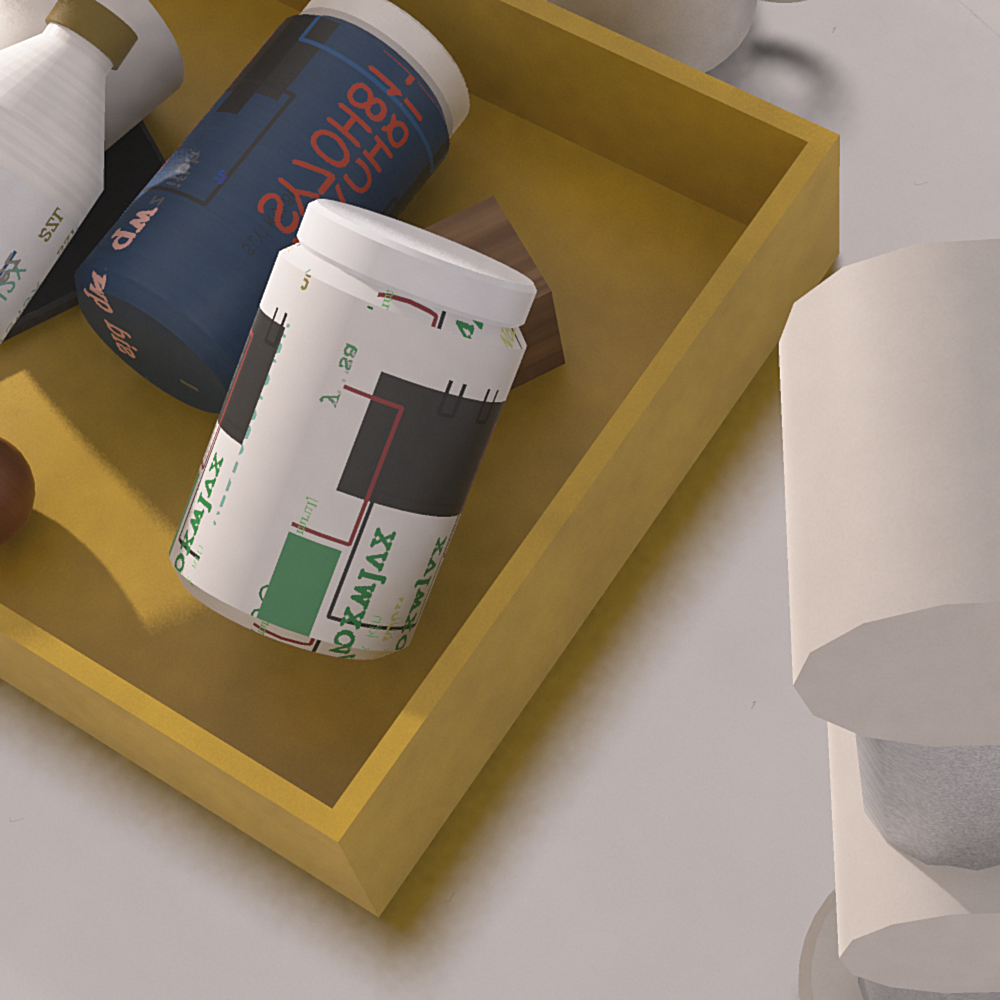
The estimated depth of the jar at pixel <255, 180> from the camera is 33.4 inches.
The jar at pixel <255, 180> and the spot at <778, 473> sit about 8.3 inches from each other.
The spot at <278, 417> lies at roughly 30.0 inches from the camera.
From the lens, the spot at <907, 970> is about 23.7 inches away.
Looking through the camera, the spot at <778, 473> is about 33.9 inches away.
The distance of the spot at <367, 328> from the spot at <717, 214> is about 8.2 inches.
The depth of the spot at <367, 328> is 29.5 inches.
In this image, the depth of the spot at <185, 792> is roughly 32.6 inches.
